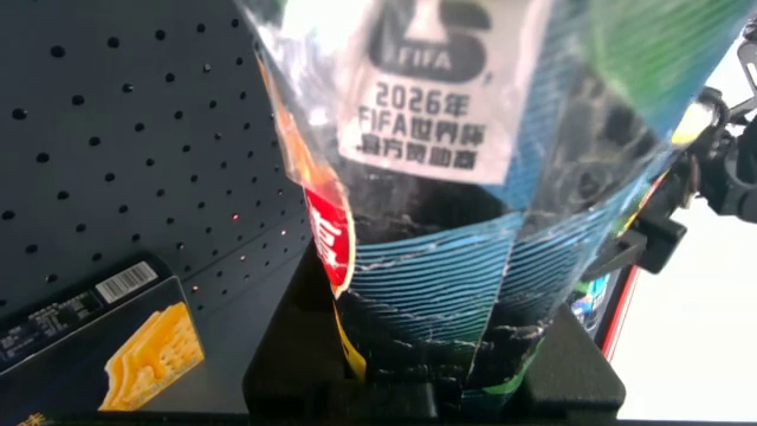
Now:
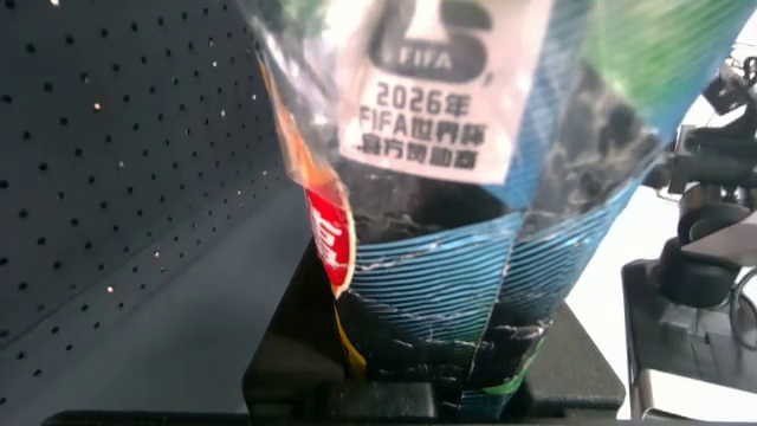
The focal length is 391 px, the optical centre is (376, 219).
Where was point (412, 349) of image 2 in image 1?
on the gripper
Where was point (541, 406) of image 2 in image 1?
on the gripper
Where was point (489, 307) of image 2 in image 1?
on the gripper
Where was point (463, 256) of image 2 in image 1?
moved
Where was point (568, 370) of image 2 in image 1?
on the gripper
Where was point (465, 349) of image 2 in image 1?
on the gripper
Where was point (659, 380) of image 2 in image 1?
out of view
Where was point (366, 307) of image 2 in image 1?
on the gripper
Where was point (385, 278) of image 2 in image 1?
on the gripper
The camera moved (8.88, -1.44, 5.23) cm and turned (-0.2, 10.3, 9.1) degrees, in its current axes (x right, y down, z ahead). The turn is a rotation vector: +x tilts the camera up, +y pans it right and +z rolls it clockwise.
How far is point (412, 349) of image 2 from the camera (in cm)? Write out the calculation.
Match in image 1: it moves with the camera, so can't triangulate
Estimated depth ~ 6.3 cm
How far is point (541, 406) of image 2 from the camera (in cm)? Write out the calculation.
Match in image 1: it moves with the camera, so can't triangulate
Estimated depth ~ 6.7 cm
